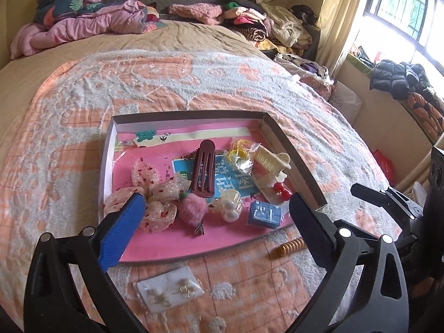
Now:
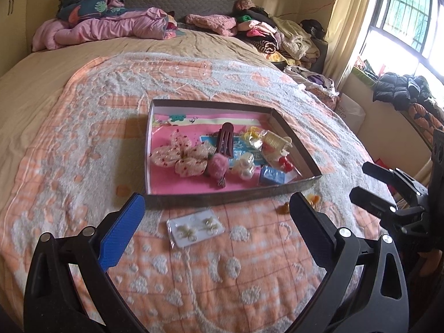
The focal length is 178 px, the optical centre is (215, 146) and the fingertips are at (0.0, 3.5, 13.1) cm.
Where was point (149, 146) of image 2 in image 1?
[108, 183]
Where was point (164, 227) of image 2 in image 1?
[133, 290]
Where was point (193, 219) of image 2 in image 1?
[166, 280]
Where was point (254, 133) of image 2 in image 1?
[242, 150]
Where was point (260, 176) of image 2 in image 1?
[249, 216]
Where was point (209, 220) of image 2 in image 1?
[184, 283]
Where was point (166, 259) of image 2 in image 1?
[141, 320]
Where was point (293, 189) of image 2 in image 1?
[292, 224]
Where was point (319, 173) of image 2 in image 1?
[323, 200]
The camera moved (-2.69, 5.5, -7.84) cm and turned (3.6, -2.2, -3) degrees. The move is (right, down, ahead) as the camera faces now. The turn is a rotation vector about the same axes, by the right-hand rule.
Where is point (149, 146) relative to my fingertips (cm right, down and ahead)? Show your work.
Same point in image 1: (108, 183)
Lens distortion: too large to triangulate
Depth by eye ≈ 27.9 cm
Right of the camera ≈ -10.8 cm
Down from the camera ≈ 0.0 cm
From the fingertips = (right, down, depth) − fingertips = (-10.8, 0.0, 27.9) − (0.0, 3.5, 13.1) = (-10.8, -3.5, 14.8) cm
Between the fingers? no
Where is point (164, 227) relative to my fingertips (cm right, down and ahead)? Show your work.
Same point in image 1: (133, 290)
Lens distortion: too large to triangulate
Depth by eye ≈ 20.5 cm
Right of the camera ≈ -6.6 cm
Down from the camera ≈ 10.5 cm
From the fingertips = (right, down, depth) − fingertips = (-6.6, 10.5, 20.5) − (0.0, 3.5, 13.1) = (-6.6, 7.0, 7.4) cm
Between the fingers? no
